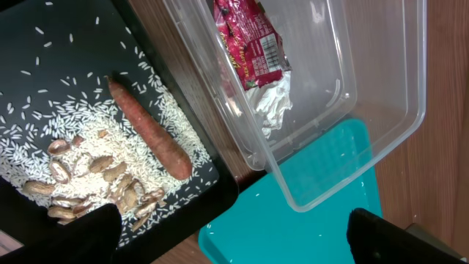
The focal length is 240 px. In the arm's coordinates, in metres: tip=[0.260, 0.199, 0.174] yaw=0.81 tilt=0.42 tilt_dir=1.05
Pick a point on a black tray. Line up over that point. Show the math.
Black tray: at (25, 222)
Spot straight below the gripper: (166, 108)
Error right in the picture ≈ -0.143 m
Error up in the picture ≈ -0.096 m
Picture right, in the arm's axes = (cos(yaw), sin(yaw)) = (cos(0.81), sin(0.81)) = (0.689, 0.724)
Picture up, in the arm's axes = (-sin(yaw), cos(yaw)) = (-0.724, 0.689)
Move = error right * picture right + error up * picture up = -0.143 * (0.689, 0.724) + (-0.096) * (-0.724, 0.689) = (-0.029, -0.170) m
Goal = tip + move = (0.260, 0.199) + (-0.029, -0.170) = (0.231, 0.029) m
Distance to move = sqrt((-0.029)^2 + (-0.170)^2) = 0.172 m
Lined up already (within 0.02 m)? 0.172 >= 0.02, so no
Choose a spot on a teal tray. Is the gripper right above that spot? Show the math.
Teal tray: at (261, 233)
Spot straight below the gripper: (166, 108)
Error right in the picture ≈ 0.125 m
Error up in the picture ≈ -0.215 m
Picture right, in the arm's axes = (cos(yaw), sin(yaw)) = (cos(0.81), sin(0.81)) = (0.689, 0.724)
Picture up, in the arm's axes = (-sin(yaw), cos(yaw)) = (-0.724, 0.689)
Move = error right * picture right + error up * picture up = 0.125 * (0.689, 0.724) + (-0.215) * (-0.724, 0.689) = (0.242, -0.058) m
Goal = tip + move = (0.260, 0.199) + (0.242, -0.058) = (0.502, 0.141) m
Distance to move = sqrt(0.242^2 + (-0.058)^2) = 0.249 m
Lined up (within 0.02 m)? 0.249 >= 0.02, so no
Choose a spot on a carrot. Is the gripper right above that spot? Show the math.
Carrot: at (168, 151)
Spot straight below the gripper: (166, 108)
Error right in the picture ≈ -0.004 m
Error up in the picture ≈ -0.039 m
Picture right, in the arm's axes = (cos(yaw), sin(yaw)) = (cos(0.81), sin(0.81)) = (0.689, 0.724)
Picture up, in the arm's axes = (-sin(yaw), cos(yaw)) = (-0.724, 0.689)
Move = error right * picture right + error up * picture up = -0.004 * (0.689, 0.724) + (-0.039) * (-0.724, 0.689) = (0.025, -0.030) m
Goal = tip + move = (0.260, 0.199) + (0.025, -0.030) = (0.285, 0.169) m
Distance to move = sqrt(0.025^2 + (-0.030)^2) = 0.039 m
Lined up (within 0.02 m)? 0.039 >= 0.02, so no
